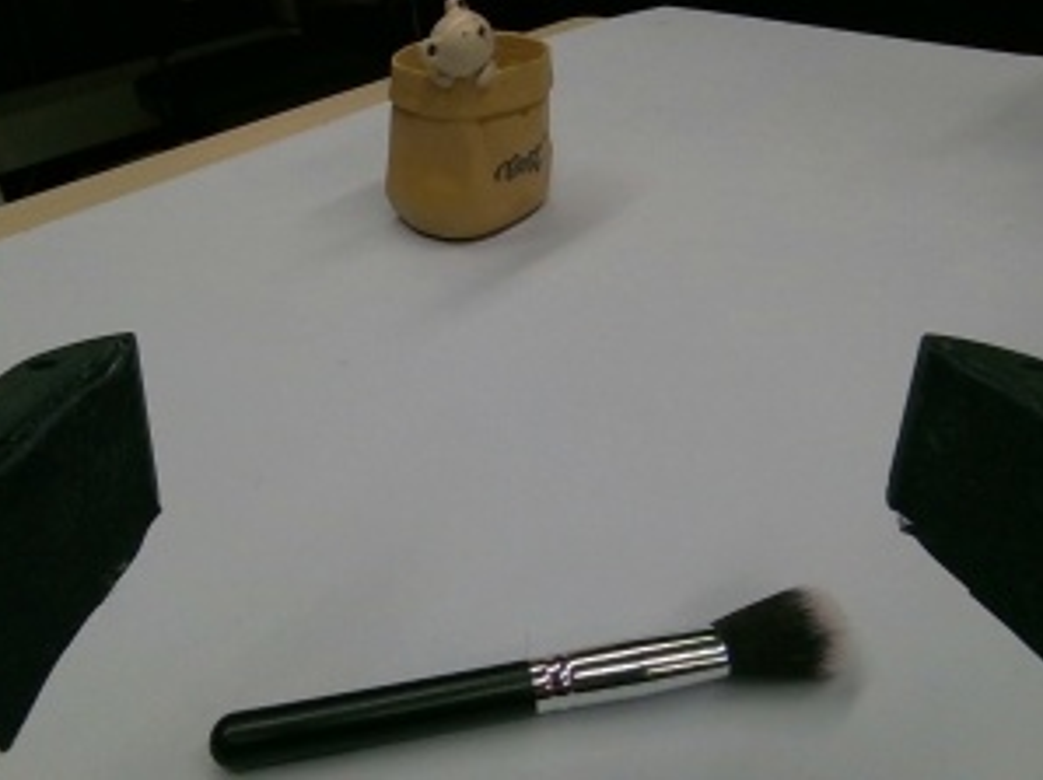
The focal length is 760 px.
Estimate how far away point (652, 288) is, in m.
0.326
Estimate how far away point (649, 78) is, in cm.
55.6
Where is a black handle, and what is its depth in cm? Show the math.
Pixel: (274, 736)
Edge pixels: (211, 746), (531, 689)
Size in the image = √((531 − 211)² + (746 − 689)²) = 325 px
Real size ≈ 7.3 cm
Depth = focal length × real size / size in the image = 760 × 7.3 / 325 = 17.1 cm
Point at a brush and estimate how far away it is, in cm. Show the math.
Pixel: (771, 645)
Edge pixels: (215, 727), (834, 629)
Size in the image = √((834 − 215)² + (727 − 629)²) = 627 px
Real size ≈ 15.1 cm
Depth = focal length × real size / size in the image = 760 × 15.1 / 627 = 18.3 cm
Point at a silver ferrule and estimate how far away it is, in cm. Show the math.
Pixel: (610, 673)
Edge pixels: (536, 686), (726, 651)
Size in the image = √((726 − 536)² + (686 − 651)²) = 193 px
Real size ≈ 4.6 cm
Depth = focal length × real size / size in the image = 760 × 4.6 / 193 = 18.1 cm
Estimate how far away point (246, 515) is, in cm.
23.2
